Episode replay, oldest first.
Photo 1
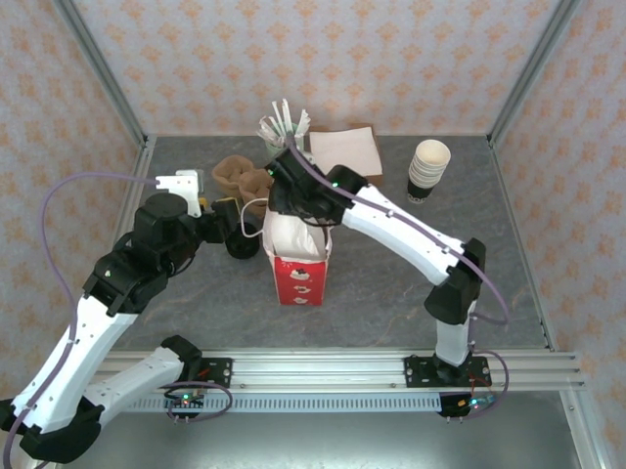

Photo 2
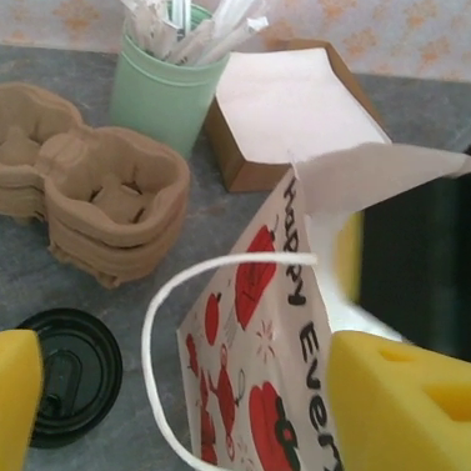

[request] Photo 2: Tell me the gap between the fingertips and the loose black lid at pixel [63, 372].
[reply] 30.2 centimeters
